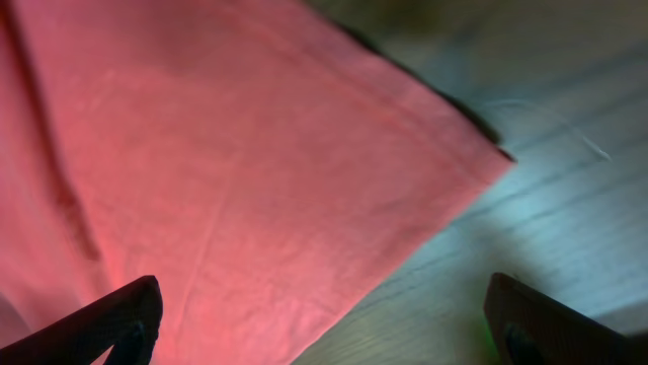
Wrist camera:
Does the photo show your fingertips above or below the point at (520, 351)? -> above
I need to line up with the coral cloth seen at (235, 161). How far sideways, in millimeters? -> left: 43 millimeters
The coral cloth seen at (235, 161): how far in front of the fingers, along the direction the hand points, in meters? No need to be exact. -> 0.08 meters
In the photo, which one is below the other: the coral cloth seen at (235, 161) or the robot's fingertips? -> the robot's fingertips
